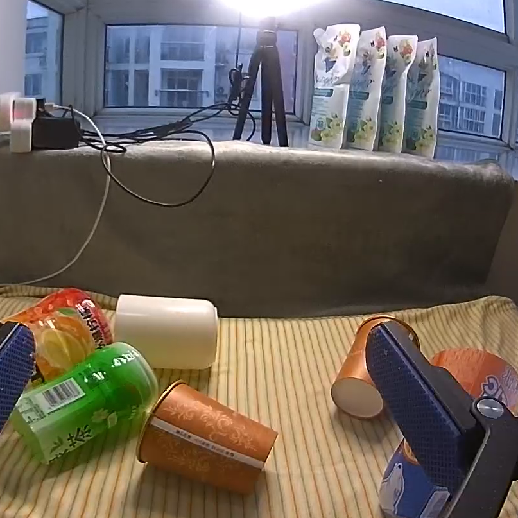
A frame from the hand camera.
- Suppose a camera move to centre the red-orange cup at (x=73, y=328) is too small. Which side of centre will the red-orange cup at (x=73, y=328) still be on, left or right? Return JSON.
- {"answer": "left"}
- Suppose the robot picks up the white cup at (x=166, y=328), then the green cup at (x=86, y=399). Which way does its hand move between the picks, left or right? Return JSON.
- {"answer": "left"}
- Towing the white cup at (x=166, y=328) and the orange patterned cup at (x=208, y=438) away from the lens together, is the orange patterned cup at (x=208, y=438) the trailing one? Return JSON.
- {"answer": "yes"}
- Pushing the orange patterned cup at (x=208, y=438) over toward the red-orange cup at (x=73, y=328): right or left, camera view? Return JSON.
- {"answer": "left"}
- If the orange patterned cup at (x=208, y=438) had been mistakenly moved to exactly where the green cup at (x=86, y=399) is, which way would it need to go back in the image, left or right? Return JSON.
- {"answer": "right"}
